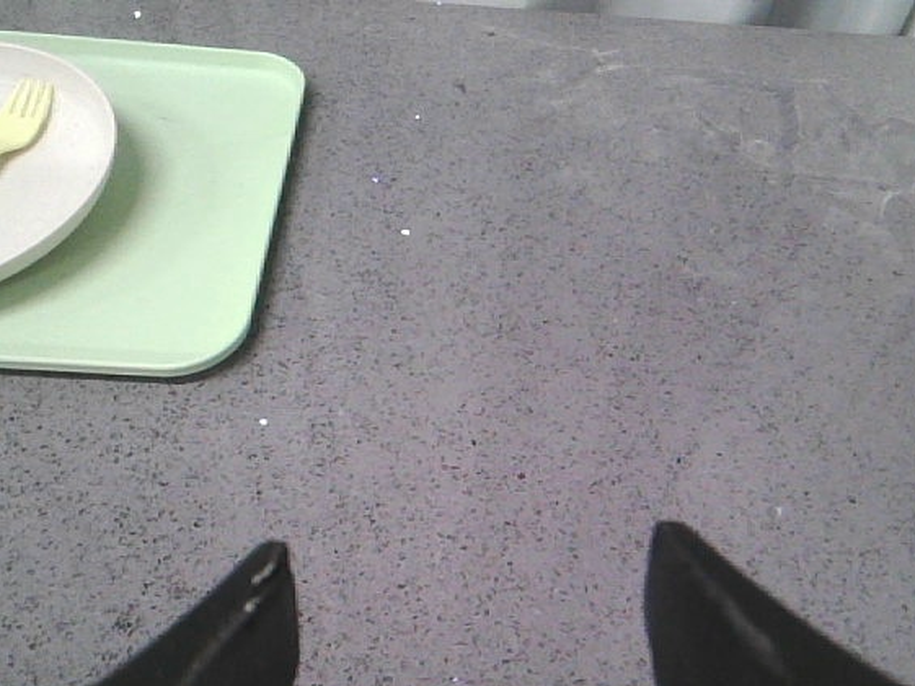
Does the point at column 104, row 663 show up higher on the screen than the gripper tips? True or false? False.
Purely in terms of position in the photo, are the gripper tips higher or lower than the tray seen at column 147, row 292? Lower.
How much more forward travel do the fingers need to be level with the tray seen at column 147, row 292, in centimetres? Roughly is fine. 29 cm.
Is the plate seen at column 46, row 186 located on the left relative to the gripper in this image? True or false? True.
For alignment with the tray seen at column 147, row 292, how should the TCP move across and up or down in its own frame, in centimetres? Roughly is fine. 16 cm left; 3 cm down.
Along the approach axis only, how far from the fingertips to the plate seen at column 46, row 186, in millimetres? 353 mm.
